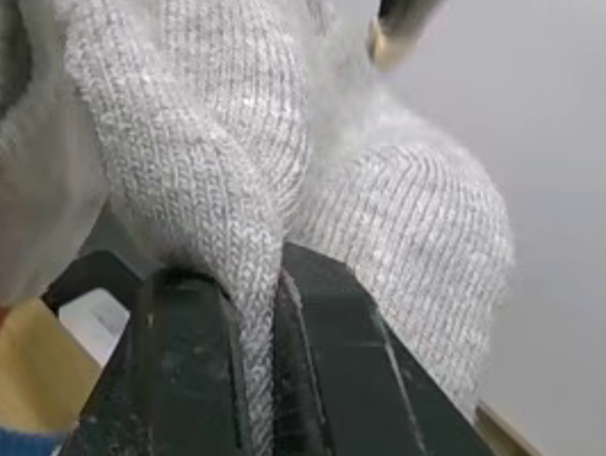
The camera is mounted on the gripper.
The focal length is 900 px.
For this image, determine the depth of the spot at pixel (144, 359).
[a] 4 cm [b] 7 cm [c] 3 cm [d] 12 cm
b
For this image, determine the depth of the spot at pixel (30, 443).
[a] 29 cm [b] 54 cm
a
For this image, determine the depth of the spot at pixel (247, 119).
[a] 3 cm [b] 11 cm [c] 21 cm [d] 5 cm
b
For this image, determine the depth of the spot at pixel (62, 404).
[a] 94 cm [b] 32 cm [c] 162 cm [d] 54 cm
b
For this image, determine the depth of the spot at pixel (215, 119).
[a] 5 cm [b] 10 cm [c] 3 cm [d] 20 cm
b
